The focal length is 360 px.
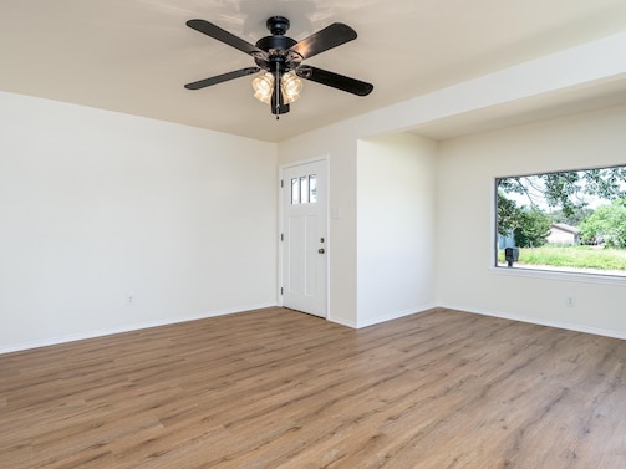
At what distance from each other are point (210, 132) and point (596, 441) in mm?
4715

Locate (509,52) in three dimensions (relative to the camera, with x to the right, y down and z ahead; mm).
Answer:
(1490, -1389, 2796)

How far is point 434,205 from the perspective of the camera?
18.4ft

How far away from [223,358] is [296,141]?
10.5 ft

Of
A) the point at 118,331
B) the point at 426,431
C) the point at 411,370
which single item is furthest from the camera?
the point at 118,331

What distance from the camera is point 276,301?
5.53 meters

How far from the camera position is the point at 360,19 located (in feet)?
7.37

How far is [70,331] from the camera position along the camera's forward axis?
145 inches

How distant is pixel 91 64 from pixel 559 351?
5.00m

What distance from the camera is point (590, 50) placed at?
2700 mm

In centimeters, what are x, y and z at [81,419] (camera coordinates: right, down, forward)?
(-150, 120, 223)

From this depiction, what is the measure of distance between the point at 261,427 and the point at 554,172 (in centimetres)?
454

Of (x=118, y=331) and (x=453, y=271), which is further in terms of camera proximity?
(x=453, y=271)

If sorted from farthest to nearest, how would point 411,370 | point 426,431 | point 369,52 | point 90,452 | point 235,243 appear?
point 235,243
point 411,370
point 369,52
point 426,431
point 90,452

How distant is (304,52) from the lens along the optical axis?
205 cm

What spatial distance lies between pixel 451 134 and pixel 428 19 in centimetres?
322

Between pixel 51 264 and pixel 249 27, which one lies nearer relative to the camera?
pixel 249 27

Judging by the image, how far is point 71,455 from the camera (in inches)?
73.9

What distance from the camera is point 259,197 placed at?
533 cm

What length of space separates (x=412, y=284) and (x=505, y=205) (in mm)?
1665

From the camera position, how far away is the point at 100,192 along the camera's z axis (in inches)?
151

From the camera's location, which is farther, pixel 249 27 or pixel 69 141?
pixel 69 141

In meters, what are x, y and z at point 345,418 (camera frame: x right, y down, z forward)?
(0.20, 1.18, 2.35)
